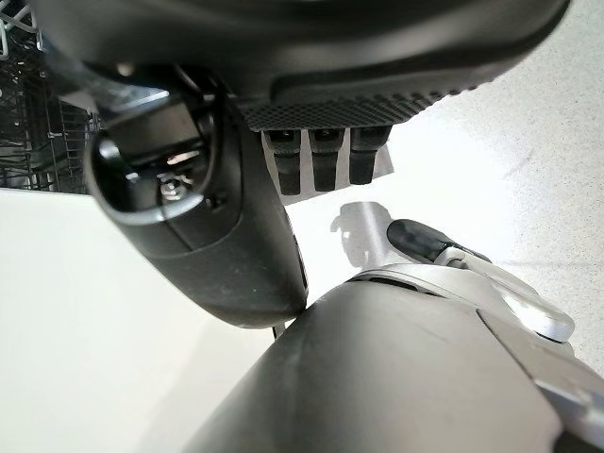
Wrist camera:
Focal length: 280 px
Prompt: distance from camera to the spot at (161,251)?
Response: 5.6 centimetres

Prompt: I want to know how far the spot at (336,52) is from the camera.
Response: 4.9 centimetres

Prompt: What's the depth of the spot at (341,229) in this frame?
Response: 64.5 centimetres

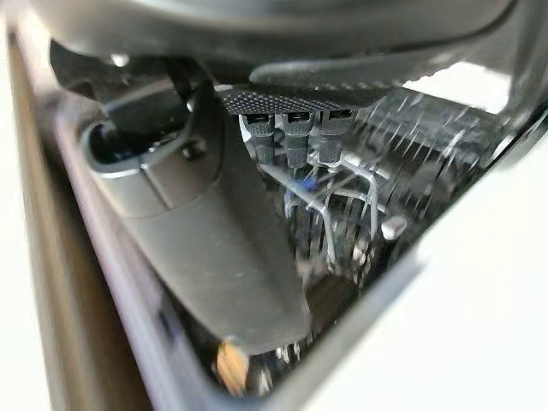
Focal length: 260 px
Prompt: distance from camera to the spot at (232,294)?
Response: 7.5 centimetres

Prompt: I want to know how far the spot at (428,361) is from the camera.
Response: 13.4 centimetres

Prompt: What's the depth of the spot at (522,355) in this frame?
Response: 13.4 centimetres

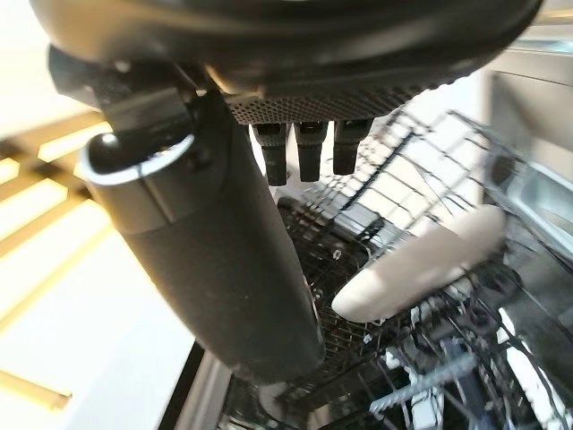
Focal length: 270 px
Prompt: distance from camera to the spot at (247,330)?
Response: 7.5 centimetres

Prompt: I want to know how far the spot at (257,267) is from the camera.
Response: 6.5 centimetres

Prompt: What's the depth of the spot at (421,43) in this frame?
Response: 5.0 centimetres

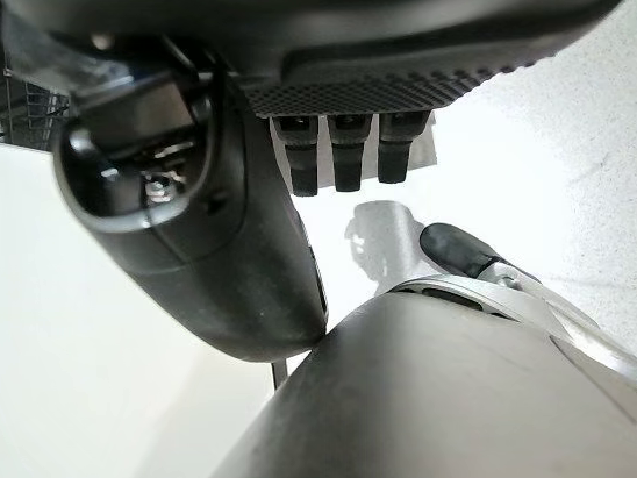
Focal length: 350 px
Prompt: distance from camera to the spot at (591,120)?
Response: 54.1 centimetres

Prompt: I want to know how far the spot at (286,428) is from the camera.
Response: 6.3 centimetres

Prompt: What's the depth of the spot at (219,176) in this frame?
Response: 5.2 centimetres

